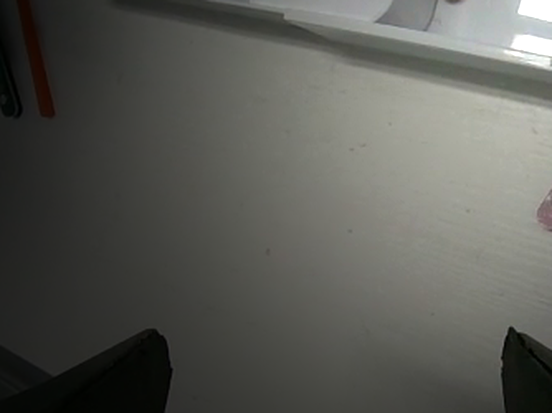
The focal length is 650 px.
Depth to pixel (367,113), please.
0.306 m
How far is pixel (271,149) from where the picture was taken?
0.339 m
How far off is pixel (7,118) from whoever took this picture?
0.469 m
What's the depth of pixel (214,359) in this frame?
0.365 m
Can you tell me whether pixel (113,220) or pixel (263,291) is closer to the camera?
pixel (263,291)
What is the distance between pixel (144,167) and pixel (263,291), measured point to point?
0.108 m
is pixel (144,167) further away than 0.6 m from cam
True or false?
false
